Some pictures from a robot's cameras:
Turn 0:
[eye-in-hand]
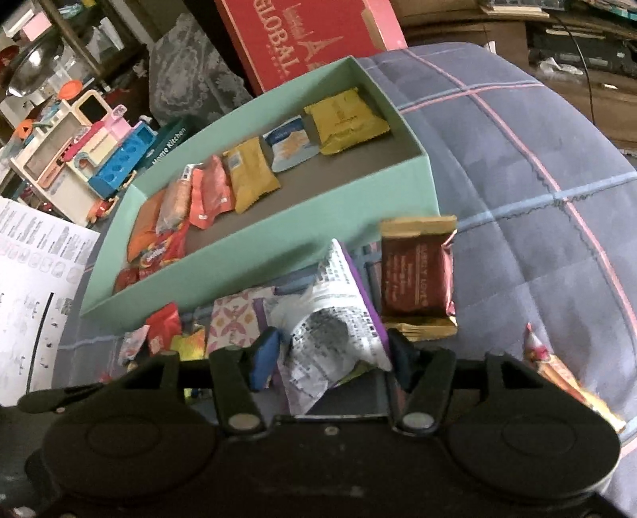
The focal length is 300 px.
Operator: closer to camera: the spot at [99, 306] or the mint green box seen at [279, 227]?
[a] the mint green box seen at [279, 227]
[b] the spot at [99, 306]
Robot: a
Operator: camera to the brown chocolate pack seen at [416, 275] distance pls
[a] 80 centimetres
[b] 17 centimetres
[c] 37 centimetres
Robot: b
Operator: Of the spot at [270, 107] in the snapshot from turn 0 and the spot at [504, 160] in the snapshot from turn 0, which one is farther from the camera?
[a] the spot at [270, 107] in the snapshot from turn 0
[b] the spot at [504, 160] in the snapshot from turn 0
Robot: a
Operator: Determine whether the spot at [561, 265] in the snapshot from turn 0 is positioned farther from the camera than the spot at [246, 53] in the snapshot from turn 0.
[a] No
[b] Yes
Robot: a
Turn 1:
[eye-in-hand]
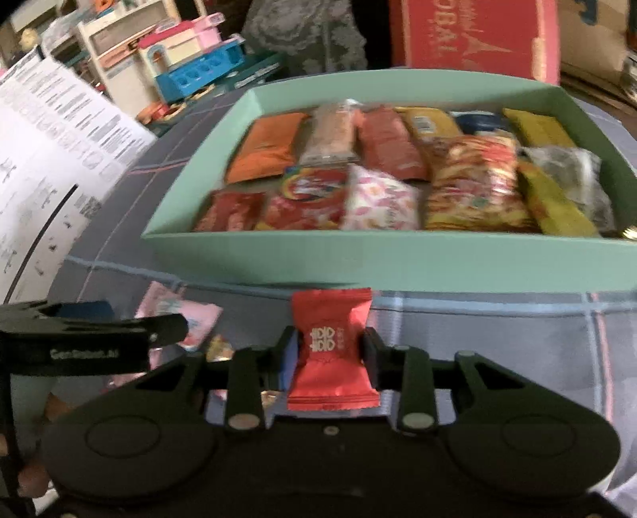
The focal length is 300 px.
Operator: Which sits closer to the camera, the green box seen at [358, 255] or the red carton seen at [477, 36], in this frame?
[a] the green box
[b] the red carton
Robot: a
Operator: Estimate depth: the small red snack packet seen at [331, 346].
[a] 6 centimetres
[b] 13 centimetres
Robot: b
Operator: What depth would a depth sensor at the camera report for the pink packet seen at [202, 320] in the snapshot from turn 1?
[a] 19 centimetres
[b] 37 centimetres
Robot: a
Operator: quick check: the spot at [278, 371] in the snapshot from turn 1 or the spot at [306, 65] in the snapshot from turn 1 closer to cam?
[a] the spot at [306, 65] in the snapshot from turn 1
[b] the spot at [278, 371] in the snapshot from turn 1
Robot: b
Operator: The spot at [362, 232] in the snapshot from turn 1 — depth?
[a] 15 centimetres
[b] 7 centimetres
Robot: a
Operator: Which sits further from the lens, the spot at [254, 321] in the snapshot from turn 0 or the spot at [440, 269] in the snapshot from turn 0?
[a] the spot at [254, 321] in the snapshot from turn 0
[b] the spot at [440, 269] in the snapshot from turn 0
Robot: a
